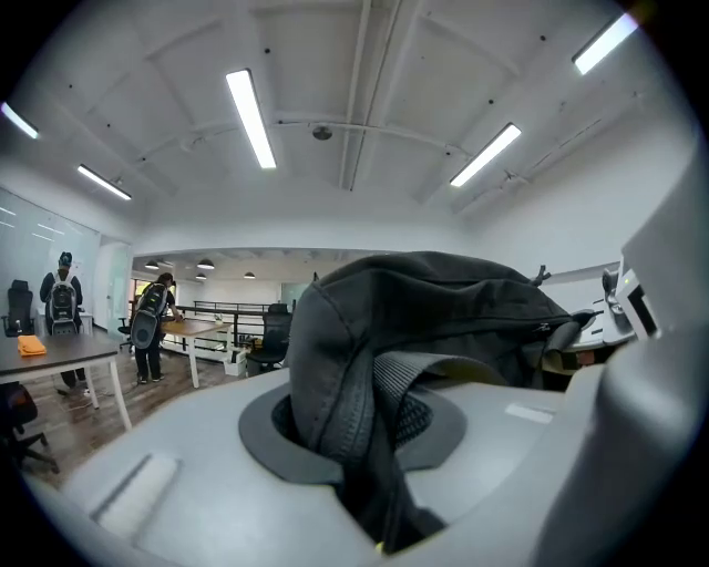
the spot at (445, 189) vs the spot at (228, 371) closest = spot at (228, 371)
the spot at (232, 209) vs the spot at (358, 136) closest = spot at (358, 136)
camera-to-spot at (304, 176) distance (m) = 3.0
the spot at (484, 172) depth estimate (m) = 2.3
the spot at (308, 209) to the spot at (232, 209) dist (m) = 1.6
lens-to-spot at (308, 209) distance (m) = 3.0
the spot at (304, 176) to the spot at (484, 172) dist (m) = 3.5
